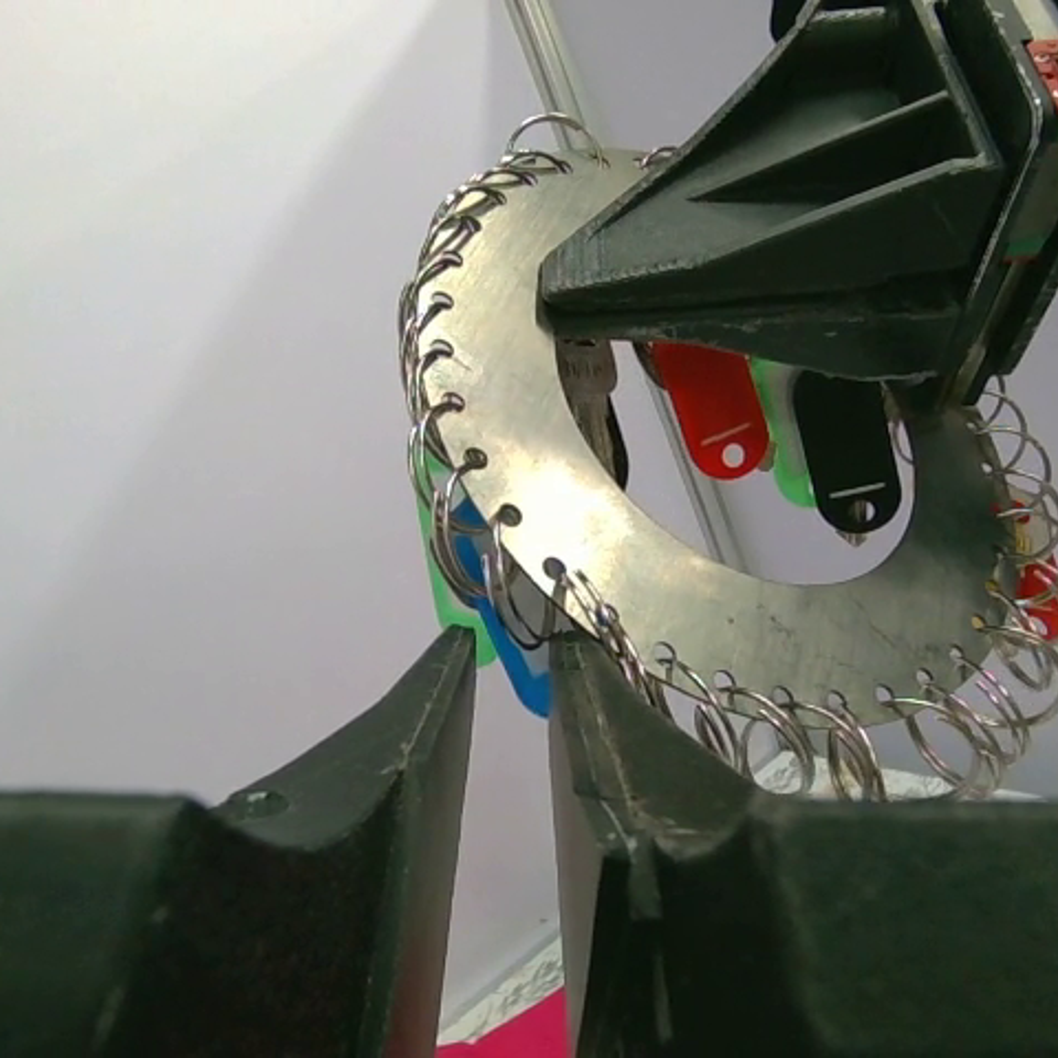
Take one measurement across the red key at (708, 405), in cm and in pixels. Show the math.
Real size ~ 1.9 cm
Endpoints: (677, 418), (755, 388)
Size in pixels = sqrt((755 - 677)**2 + (418 - 388)**2) = 84 px
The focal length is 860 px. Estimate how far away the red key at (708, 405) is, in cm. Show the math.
Distance from the camera = focal length * real size / size in pixels = 860 * 1.9 / 84 = 19.5 cm
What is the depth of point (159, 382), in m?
0.665
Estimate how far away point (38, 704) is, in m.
0.609
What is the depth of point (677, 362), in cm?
19.0
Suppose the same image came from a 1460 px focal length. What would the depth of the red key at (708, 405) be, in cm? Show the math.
Distance from the camera = focal length * real size / size in pixels = 1460 * 1.9 / 84 = 33.0 cm
